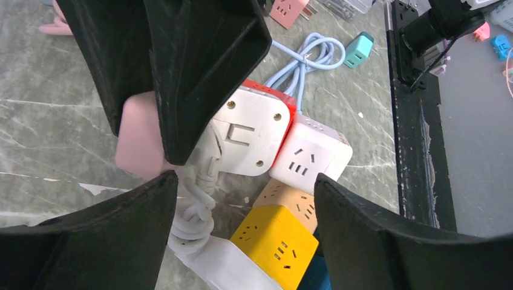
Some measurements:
| the teal plug at [359, 48] length estimate | 5.7 centimetres |
| nearer to lens (the teal plug at [359, 48] / the pink plug at [140, 152]) | the pink plug |
